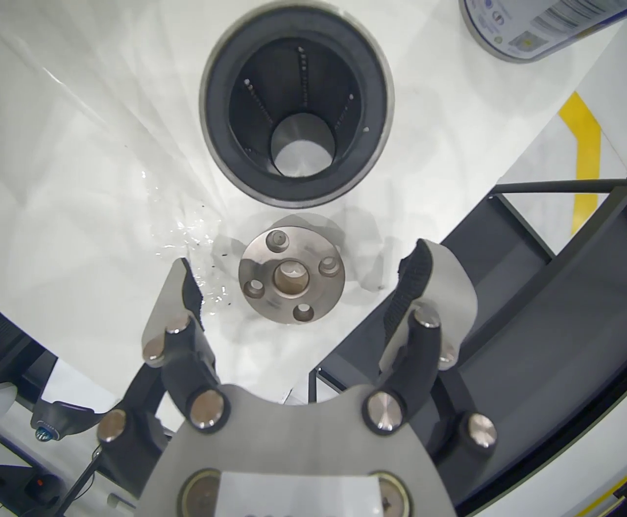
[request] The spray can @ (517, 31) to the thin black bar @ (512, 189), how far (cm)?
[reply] About 64.8 centimeters
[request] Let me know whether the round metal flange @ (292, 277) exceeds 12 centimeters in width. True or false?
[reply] False
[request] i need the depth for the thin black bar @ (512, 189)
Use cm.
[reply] About 55.7 centimeters
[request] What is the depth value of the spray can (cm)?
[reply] About 8.5 centimeters
